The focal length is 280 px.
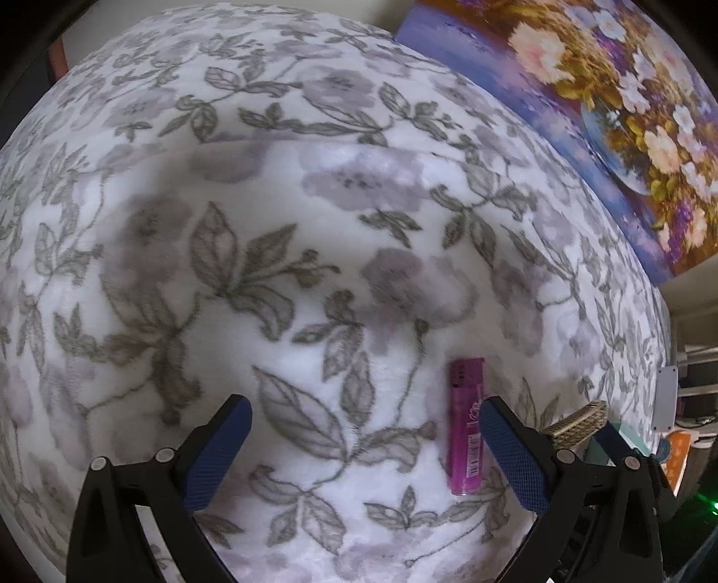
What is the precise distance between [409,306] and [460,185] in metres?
0.099

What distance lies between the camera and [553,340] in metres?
0.174

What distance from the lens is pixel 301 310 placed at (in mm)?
129

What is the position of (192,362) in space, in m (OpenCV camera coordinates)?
(-0.080, 0.022, 0.110)

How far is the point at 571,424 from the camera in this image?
5.36 inches

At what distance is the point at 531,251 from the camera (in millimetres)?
178

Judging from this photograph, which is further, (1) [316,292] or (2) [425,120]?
(2) [425,120]

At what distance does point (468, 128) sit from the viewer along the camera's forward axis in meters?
0.193

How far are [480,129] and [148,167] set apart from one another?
0.883 feet

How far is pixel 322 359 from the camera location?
0.421 feet

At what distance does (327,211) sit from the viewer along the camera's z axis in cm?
14.2

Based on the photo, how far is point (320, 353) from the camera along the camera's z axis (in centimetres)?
12.9

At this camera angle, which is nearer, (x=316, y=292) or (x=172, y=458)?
(x=172, y=458)

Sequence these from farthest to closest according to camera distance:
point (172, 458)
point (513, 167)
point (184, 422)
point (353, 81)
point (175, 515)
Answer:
point (513, 167) → point (353, 81) → point (184, 422) → point (172, 458) → point (175, 515)

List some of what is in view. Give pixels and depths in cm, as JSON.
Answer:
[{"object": "gold lighter", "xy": [579, 422], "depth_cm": 13.6}, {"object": "purple lighter", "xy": [467, 426], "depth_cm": 13.3}]

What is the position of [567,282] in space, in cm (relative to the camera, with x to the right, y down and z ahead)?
(17.7, -2.9, 19.0)

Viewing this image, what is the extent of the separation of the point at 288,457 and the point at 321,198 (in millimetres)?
136
